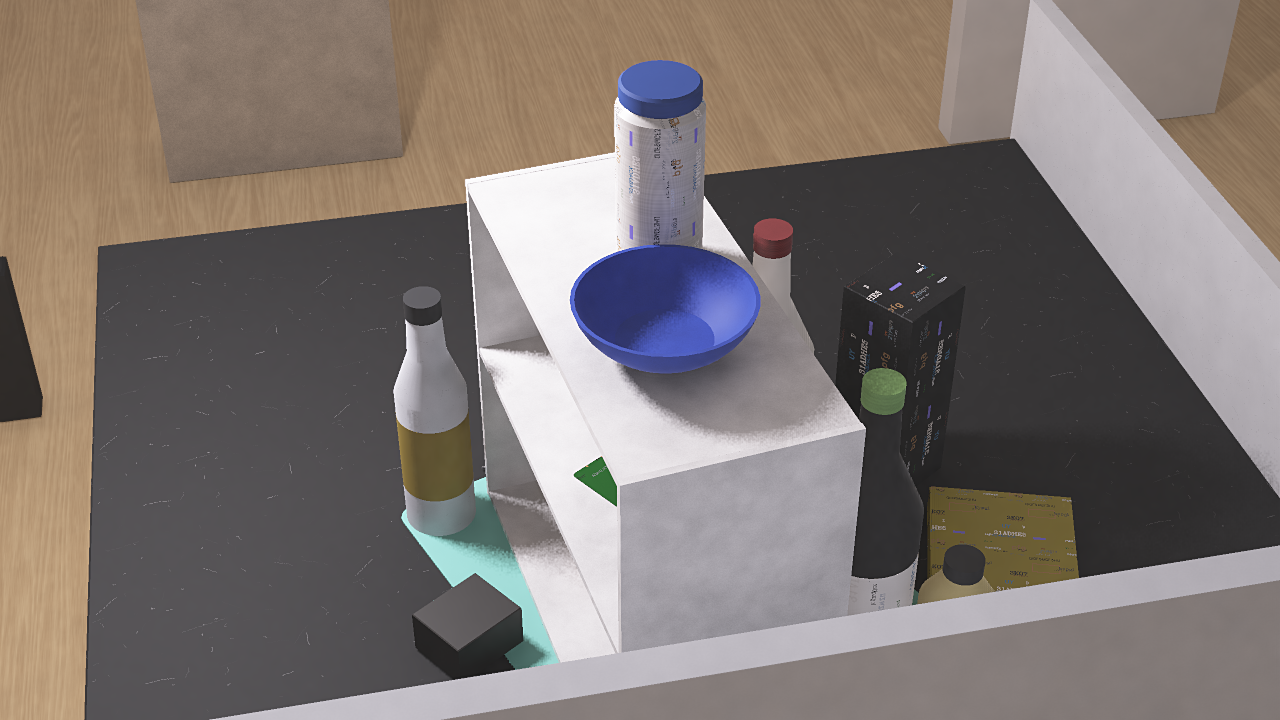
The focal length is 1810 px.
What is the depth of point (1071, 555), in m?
1.497
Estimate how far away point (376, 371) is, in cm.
173.1
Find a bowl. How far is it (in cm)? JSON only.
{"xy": [665, 307], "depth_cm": 125.6}
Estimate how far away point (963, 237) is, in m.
1.912
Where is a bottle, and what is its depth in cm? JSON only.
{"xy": [433, 423], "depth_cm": 147.3}
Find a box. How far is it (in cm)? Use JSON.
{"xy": [907, 340], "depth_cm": 147.2}
